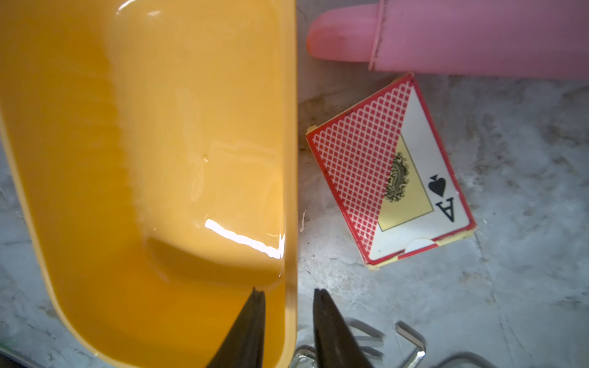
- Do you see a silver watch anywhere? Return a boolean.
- false
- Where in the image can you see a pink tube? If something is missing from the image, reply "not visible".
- (478, 35)
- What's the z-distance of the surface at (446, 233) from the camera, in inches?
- Close to 4.8in.
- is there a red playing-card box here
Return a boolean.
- true
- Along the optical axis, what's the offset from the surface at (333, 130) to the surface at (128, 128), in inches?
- 1.6in more distance.
